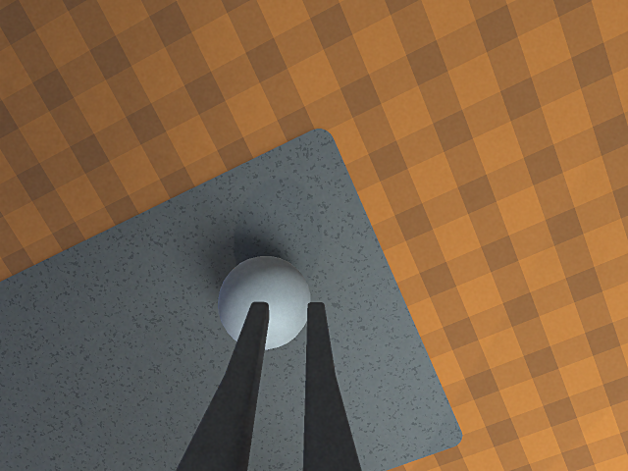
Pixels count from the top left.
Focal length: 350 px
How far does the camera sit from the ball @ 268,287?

Its depth is about 0.223 m.

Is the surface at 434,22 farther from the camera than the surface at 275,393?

no

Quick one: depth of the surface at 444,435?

0.307 m.

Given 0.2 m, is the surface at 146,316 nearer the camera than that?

no

